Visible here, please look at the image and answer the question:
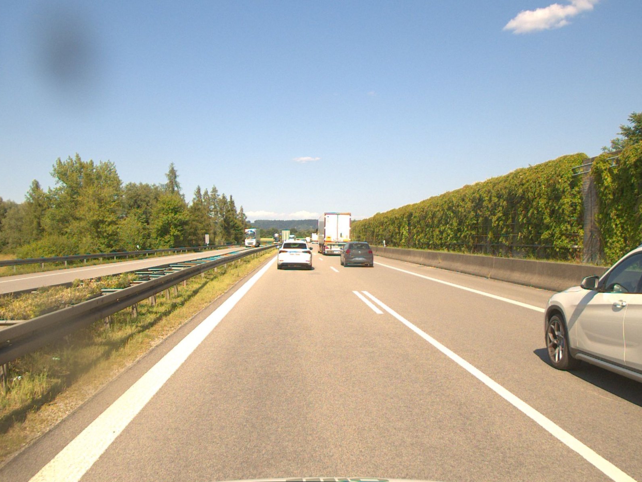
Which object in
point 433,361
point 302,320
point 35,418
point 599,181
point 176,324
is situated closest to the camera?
point 35,418

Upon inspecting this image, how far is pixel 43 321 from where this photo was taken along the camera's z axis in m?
6.26

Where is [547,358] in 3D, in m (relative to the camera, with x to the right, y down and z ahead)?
(2.95, 1.45, 8.52)

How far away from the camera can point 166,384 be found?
6604mm

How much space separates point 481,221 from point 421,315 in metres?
24.2

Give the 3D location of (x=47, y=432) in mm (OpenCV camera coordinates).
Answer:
(-2147, 1435, 5035)

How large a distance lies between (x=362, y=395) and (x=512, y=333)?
5.17m

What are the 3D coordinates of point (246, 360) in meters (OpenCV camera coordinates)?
(-0.93, 1.41, 8.06)

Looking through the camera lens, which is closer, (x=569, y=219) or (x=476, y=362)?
(x=476, y=362)

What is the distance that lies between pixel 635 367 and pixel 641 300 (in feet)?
2.03

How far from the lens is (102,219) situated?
58.0 metres

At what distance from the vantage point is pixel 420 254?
148ft

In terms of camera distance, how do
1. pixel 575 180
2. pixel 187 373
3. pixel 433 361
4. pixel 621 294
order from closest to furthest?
pixel 621 294 < pixel 187 373 < pixel 433 361 < pixel 575 180

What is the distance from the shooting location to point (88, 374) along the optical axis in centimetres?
690

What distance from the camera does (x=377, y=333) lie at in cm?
1032

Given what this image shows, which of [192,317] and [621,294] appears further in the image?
[192,317]

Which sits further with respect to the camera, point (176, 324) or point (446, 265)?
point (446, 265)

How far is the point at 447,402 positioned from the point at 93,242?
56.7 meters

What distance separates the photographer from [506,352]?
8.84m

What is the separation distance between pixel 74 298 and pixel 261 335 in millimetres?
2984

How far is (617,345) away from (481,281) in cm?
1861

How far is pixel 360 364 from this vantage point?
789 centimetres

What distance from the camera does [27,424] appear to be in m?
5.13
